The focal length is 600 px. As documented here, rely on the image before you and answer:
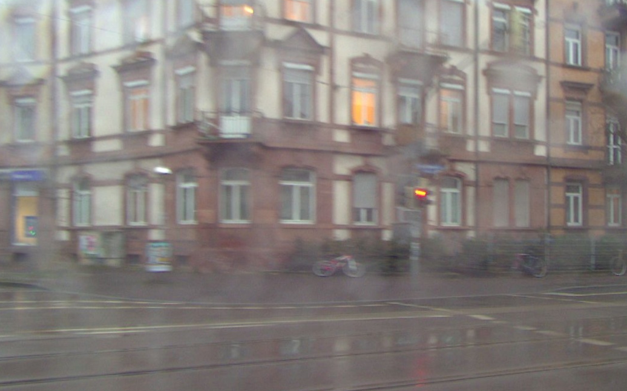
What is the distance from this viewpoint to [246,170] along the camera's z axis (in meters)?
22.3

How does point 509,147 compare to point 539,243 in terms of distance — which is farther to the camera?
point 509,147

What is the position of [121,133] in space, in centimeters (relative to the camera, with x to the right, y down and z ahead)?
(-799, -246, 2511)

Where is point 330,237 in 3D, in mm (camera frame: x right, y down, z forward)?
(646, 1531, 22659)

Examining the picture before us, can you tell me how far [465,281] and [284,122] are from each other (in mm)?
8778

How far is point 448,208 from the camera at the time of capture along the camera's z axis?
25344 millimetres

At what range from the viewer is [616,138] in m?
29.2

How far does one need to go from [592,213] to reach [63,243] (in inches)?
963

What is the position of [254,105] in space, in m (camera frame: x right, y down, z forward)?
(-2.16, -3.14, 22.01)

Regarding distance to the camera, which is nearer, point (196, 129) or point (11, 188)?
point (196, 129)

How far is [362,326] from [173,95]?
1629 cm

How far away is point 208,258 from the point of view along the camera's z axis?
71.0 feet

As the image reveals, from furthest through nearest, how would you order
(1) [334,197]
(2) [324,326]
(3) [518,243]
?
(1) [334,197], (3) [518,243], (2) [324,326]

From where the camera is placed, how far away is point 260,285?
1741 centimetres

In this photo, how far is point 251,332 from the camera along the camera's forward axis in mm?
9152

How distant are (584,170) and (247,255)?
1684 cm

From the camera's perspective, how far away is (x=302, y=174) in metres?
22.9

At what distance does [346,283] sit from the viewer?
17.7 m

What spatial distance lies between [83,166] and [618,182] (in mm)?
25195

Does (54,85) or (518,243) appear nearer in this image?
(518,243)

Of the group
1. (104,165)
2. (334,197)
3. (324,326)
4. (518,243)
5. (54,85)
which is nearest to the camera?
(324,326)

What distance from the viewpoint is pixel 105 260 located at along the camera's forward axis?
81.0 ft

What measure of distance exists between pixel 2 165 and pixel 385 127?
17.7m
